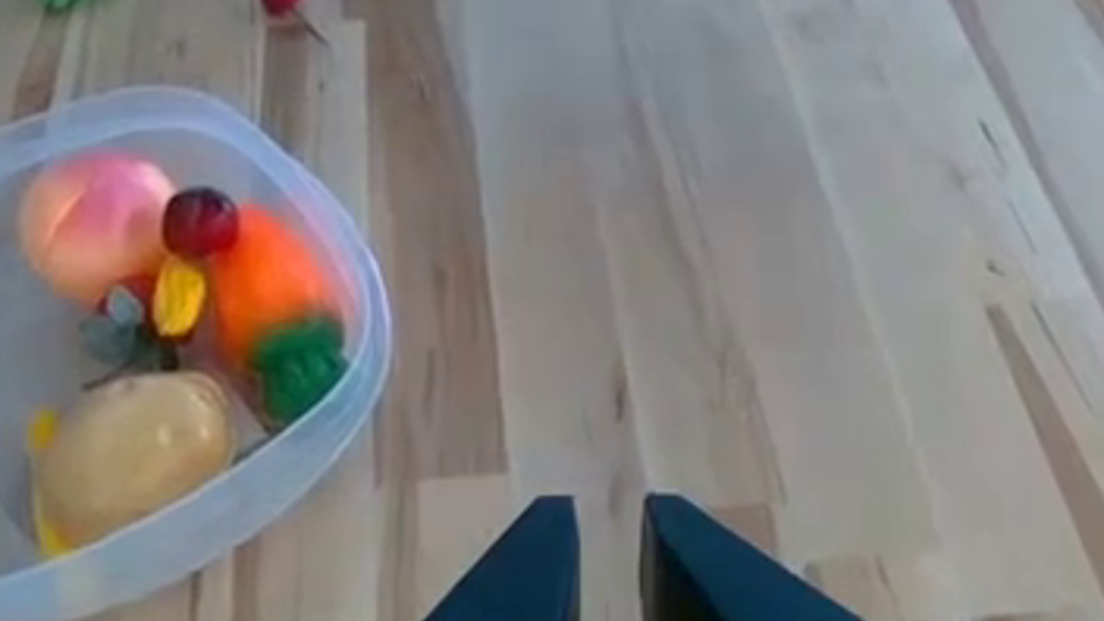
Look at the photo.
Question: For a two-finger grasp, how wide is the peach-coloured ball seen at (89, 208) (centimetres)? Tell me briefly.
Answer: Best guess: 5.2 cm.

